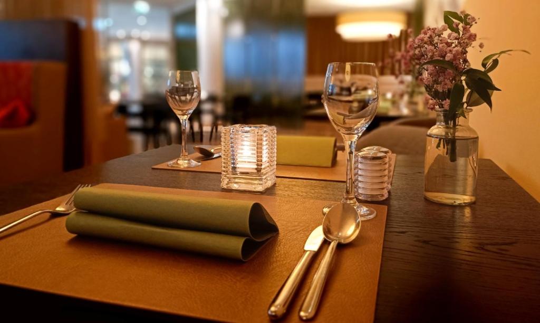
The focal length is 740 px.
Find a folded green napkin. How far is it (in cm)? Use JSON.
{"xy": [173, 221], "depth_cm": 77.9}
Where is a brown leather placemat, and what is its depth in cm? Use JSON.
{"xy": [281, 168], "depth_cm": 117.9}
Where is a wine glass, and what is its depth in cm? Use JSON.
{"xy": [352, 114], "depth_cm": 88.8}
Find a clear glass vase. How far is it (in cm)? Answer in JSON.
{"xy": [451, 161], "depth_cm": 96.4}
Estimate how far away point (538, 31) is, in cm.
124.1
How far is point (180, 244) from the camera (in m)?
0.756
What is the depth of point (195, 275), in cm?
71.4
